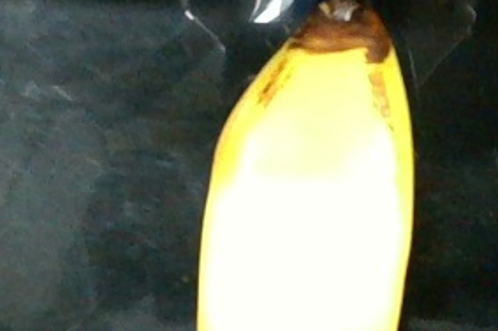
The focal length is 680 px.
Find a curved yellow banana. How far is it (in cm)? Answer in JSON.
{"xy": [310, 201], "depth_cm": 10.4}
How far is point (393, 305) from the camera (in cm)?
10.7
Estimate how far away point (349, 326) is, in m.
0.105
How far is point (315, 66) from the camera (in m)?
0.108
